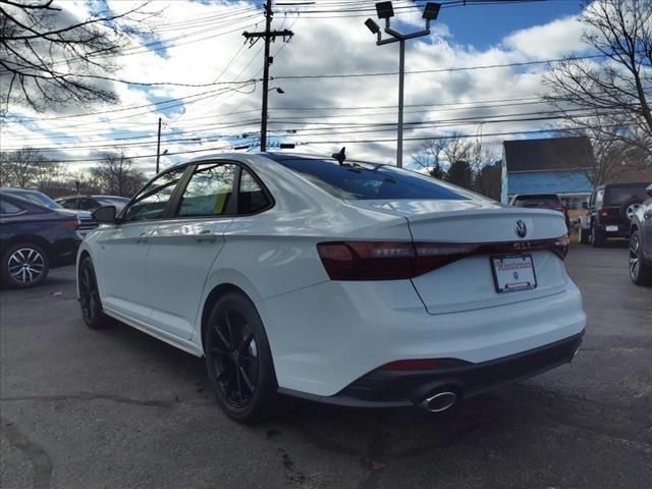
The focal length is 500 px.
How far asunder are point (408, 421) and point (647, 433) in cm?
126

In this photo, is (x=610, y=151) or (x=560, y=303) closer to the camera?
(x=560, y=303)

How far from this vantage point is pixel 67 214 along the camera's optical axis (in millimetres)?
8305

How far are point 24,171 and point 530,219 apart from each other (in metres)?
73.7

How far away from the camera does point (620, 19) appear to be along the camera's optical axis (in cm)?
1697

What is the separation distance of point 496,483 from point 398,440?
0.56 meters

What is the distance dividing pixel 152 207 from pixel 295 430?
2204 mm

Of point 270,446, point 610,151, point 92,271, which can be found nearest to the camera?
point 270,446

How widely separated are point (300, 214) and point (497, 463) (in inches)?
60.7

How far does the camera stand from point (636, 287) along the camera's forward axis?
7172mm

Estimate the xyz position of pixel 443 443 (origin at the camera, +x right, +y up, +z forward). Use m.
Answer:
(0.61, -1.03, 2.57)

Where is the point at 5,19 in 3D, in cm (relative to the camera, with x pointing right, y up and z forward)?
(-819, 574, 1267)

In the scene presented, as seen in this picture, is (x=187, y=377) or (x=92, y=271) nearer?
(x=187, y=377)

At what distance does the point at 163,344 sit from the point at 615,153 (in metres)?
28.0

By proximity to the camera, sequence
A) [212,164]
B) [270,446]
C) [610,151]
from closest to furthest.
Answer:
[270,446]
[212,164]
[610,151]

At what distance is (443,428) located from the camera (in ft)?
8.96

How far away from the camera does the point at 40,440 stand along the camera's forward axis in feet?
9.05

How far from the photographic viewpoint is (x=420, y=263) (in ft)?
7.07

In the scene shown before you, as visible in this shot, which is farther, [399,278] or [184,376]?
[184,376]

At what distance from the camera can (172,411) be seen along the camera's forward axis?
3104 millimetres

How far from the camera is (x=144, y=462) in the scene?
98.3 inches

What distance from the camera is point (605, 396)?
315 cm

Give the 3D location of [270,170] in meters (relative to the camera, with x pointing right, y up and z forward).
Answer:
(-0.33, 0.43, 2.91)
